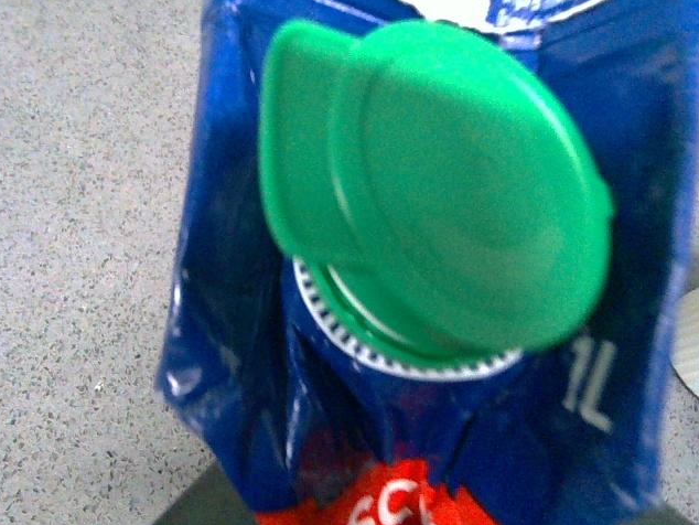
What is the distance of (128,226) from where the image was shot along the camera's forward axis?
10.03 inches

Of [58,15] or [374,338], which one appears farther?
[58,15]

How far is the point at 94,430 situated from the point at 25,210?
0.14 meters

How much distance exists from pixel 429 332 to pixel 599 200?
4.1 centimetres

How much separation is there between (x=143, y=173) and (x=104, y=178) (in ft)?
0.08

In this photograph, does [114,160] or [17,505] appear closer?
[17,505]

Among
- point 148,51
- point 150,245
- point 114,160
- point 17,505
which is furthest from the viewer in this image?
point 148,51

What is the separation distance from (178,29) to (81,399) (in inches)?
10.89

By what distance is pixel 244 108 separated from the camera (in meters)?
0.05

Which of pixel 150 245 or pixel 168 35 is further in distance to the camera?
pixel 168 35

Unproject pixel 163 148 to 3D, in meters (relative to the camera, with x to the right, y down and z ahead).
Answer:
(-0.120, -0.073, 0.283)

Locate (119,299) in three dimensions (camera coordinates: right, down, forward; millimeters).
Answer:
(-123, 20, 234)

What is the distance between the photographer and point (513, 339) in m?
0.06

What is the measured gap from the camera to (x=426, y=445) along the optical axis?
0.232 feet

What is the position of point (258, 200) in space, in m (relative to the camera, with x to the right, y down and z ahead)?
(-0.011, -0.008, 0.054)

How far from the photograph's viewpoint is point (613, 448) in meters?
0.06

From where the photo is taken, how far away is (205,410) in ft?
0.23

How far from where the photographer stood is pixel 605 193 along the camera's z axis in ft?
0.23

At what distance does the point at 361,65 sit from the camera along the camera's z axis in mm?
43

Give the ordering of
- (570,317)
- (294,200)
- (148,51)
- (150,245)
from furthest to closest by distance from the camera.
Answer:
(148,51), (150,245), (570,317), (294,200)

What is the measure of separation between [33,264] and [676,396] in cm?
36.1

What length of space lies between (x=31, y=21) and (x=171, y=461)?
13.22 inches

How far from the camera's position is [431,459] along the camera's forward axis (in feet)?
0.23
